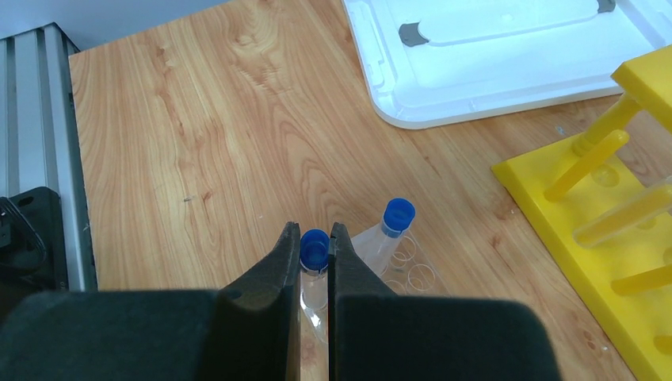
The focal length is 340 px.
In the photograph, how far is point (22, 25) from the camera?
0.352 m

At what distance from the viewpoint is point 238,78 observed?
31.0cm

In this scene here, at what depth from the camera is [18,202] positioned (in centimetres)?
25.3

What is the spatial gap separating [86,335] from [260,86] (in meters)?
0.294

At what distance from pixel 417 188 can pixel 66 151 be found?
0.945 feet

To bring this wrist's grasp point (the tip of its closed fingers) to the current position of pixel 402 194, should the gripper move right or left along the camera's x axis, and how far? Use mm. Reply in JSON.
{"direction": "right", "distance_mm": 56}

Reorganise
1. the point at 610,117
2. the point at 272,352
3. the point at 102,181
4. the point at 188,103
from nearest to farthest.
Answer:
the point at 272,352, the point at 610,117, the point at 102,181, the point at 188,103

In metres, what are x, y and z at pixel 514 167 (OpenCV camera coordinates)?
(0.126, -0.015, 0.235)

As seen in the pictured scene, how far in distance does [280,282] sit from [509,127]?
249 mm

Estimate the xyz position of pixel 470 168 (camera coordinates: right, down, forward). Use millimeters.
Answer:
(102, -15, 253)

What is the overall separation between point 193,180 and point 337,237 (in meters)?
0.181

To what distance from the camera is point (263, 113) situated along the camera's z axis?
0.289 m

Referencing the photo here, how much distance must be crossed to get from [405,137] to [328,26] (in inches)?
5.81

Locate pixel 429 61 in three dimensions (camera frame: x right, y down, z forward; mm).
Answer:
(85, -111, 298)

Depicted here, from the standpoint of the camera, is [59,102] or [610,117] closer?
[610,117]

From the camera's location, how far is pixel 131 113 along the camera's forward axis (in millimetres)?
299

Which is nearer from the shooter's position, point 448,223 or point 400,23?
point 448,223

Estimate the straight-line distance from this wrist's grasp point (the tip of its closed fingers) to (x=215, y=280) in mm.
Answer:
115

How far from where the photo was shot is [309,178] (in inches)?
10.15

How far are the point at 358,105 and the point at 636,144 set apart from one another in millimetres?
212

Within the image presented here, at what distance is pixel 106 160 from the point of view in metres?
0.278

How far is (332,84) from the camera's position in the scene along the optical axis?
29.9 centimetres

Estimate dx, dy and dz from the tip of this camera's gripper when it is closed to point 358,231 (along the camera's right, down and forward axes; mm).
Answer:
(24, 10, 88)

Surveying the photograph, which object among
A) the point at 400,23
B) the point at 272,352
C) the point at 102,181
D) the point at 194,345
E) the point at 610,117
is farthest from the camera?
the point at 400,23

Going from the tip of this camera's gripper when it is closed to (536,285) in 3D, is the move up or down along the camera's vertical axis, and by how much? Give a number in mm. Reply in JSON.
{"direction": "down", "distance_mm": 42}

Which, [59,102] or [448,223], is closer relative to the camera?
[448,223]

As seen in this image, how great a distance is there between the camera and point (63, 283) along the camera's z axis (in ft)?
0.745
